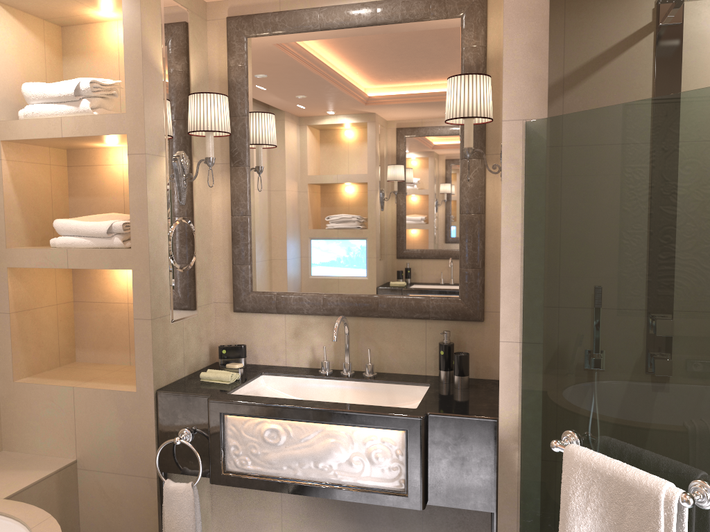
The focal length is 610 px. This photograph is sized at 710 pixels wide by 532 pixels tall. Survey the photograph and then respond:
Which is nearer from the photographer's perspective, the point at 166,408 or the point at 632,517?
the point at 632,517

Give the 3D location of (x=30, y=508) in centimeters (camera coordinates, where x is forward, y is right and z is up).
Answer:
(212, -112, -84)

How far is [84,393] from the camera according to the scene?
2511mm

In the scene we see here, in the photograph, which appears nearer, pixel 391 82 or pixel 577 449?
pixel 577 449

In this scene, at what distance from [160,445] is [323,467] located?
2.13 feet

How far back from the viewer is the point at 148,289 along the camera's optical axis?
2388mm

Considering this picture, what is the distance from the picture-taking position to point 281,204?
272cm

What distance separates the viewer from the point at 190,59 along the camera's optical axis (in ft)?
8.66

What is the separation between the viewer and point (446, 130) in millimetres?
2497

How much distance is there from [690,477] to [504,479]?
228cm

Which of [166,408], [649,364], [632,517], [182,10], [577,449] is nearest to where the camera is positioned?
[632,517]

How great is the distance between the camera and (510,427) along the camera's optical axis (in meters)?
1.80

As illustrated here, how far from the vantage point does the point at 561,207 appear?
4.00m

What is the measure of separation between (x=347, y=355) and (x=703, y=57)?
1772mm

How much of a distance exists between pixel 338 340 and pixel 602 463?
1435mm

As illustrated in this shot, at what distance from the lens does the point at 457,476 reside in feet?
6.92

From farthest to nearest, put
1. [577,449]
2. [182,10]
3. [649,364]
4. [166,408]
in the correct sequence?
[649,364] > [182,10] > [166,408] > [577,449]

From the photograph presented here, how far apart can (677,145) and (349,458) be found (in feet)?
10.2

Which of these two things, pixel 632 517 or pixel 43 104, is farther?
pixel 43 104

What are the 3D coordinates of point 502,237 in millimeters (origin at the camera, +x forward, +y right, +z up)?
(1766, 423, 81)

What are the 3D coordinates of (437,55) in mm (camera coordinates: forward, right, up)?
(2482, 335, 850)

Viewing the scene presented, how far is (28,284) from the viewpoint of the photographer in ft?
8.79

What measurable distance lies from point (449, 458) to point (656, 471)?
2037 mm
